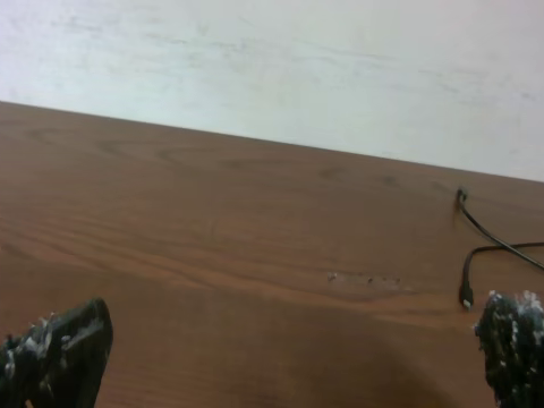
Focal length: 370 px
- farther of the spot at (472,389) and the spot at (35,303): The spot at (35,303).
- depth to the spot at (22,357): 68mm.
- deeper of the spot at (213,213) and the spot at (109,44): The spot at (109,44).
